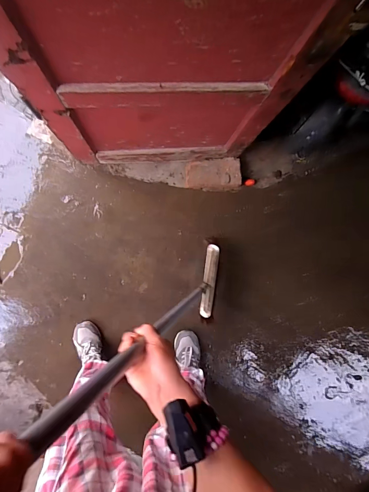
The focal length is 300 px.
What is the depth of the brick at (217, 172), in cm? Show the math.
Opposite edges: (185, 176), (241, 173)
Physical span ≈ 23.5 cm
Span in pixels = √((241 − 185)² + (176 − 173)²) = 56 px
Distance = focal length × physical span ÷ span in pixels = 300 × 23.5 ÷ 56 = 125.9 cm
